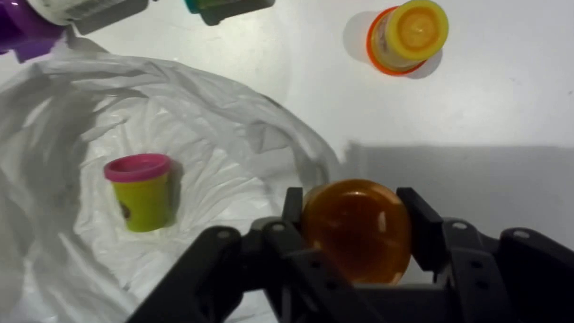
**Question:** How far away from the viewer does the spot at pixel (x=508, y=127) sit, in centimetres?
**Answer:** Roughly 28.5 cm.

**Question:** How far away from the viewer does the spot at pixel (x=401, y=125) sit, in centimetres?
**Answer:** Roughly 29.2 cm.

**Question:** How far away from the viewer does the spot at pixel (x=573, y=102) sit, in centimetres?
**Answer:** Roughly 27.7 cm.

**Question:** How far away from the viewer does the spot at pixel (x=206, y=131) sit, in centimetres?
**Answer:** Roughly 26.5 cm.

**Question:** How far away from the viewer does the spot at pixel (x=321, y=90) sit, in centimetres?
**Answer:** Roughly 29.0 cm.

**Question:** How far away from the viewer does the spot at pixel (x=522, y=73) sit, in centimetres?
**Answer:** Roughly 27.5 cm.

